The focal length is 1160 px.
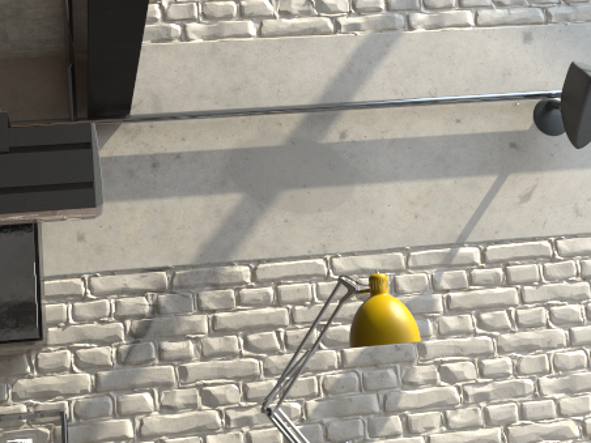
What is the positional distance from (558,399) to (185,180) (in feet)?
4.89

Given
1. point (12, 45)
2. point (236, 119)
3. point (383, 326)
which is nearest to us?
point (383, 326)

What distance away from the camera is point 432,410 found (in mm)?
4018

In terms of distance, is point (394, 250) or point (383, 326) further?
point (394, 250)

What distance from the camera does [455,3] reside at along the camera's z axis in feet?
13.9

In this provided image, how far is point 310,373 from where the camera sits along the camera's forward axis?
3.96m

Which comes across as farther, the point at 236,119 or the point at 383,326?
the point at 236,119

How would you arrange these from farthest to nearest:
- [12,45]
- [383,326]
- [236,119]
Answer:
1. [236,119]
2. [12,45]
3. [383,326]

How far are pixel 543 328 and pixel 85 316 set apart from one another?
158 centimetres

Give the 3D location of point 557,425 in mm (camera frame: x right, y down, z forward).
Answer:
(893, 689, 4081)

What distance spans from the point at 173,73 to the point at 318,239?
2.51 ft

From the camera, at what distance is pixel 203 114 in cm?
395

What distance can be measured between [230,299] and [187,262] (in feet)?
0.63

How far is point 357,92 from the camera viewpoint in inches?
162

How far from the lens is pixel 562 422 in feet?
13.4

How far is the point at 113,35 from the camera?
9.79 ft

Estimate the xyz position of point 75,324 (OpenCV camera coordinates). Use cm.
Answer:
(-72, 34, 384)

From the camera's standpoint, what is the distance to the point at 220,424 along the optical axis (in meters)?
3.88

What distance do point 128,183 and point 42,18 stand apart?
27.0 inches

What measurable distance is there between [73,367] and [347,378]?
35.7 inches

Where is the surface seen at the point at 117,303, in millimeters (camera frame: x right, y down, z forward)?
(-592, 270, 3872)

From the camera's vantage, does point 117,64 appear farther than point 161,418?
No

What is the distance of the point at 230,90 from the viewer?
403 centimetres
